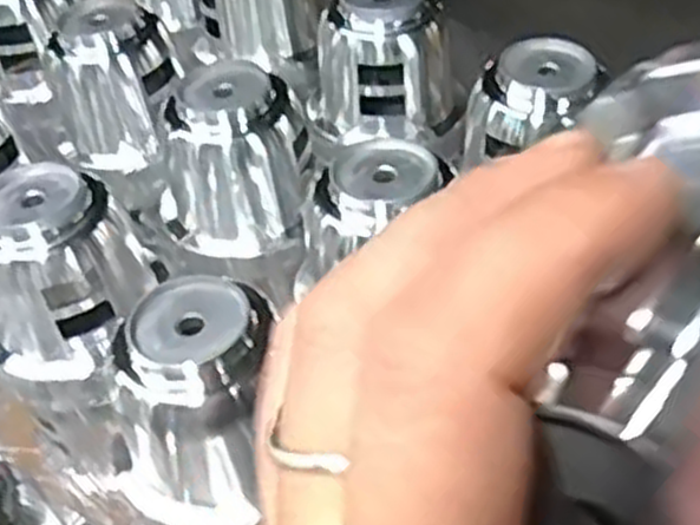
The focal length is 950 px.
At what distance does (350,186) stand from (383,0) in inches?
6.47

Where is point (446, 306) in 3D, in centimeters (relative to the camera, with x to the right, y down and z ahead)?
(1.1, 0.5, 10.3)

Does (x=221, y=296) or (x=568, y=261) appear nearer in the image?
(x=568, y=261)

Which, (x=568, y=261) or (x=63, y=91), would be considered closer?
(x=568, y=261)

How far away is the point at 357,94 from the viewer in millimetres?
515

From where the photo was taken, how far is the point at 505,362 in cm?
10.2

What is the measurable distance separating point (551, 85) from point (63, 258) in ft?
0.762

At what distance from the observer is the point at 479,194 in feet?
0.422

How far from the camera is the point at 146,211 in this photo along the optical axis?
1.650ft

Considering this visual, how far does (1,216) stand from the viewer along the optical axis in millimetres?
409

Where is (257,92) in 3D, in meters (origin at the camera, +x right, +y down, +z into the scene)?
(-0.044, -0.081, 0.459)

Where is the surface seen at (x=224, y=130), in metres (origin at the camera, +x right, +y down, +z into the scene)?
(-0.059, -0.062, 0.453)

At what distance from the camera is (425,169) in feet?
1.315

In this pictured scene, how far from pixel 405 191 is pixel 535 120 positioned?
0.086 metres

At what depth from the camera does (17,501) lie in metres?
0.320

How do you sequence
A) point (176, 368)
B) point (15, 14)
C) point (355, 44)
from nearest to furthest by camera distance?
1. point (176, 368)
2. point (355, 44)
3. point (15, 14)

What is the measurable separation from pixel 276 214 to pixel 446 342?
38.3cm

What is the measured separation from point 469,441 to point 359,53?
1.404 feet

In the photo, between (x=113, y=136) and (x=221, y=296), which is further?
(x=113, y=136)

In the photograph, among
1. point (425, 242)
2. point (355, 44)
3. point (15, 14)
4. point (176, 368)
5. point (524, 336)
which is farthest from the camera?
point (15, 14)

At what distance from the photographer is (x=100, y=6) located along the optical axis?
1.740 feet

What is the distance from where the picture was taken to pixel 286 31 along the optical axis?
1.954 feet
